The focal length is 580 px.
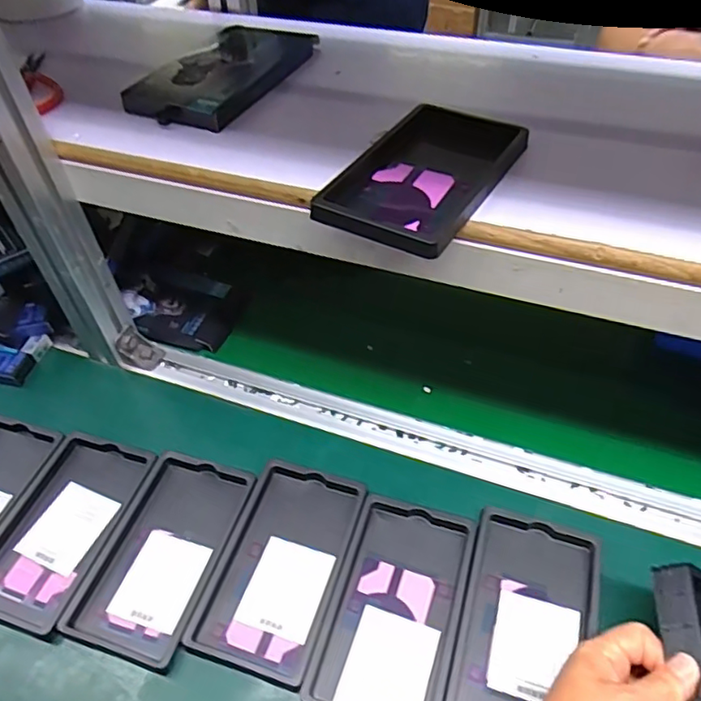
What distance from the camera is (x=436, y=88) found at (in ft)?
1.846

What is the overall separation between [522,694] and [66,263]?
0.492 m

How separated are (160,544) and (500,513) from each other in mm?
278

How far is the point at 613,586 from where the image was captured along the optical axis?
0.460 metres

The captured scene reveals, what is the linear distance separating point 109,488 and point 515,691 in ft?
1.171

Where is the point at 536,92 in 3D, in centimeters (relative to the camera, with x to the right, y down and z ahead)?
(17.6, -24.4, 55.4)

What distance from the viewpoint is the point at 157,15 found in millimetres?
709

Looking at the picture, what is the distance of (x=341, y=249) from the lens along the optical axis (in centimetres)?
43.6

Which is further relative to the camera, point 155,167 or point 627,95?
point 627,95

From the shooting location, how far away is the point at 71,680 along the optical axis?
0.414 metres

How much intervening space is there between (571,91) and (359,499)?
423mm

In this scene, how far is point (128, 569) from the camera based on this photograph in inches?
18.53

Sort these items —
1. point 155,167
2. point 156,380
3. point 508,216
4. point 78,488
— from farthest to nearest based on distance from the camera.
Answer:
point 156,380
point 78,488
point 155,167
point 508,216

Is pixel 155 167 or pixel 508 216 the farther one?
pixel 155 167

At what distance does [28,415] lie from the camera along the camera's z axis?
1.940ft

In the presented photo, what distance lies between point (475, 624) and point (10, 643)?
0.343 metres

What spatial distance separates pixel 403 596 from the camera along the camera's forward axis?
0.444m

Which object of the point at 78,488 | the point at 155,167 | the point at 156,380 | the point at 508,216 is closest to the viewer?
the point at 508,216

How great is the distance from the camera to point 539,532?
1.530 feet

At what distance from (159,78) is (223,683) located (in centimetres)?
48.4

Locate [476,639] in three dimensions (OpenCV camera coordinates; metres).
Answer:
(0.090, 0.207, 0.419)

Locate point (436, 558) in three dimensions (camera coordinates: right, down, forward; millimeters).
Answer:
(68, 164, 461)

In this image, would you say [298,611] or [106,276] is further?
[106,276]
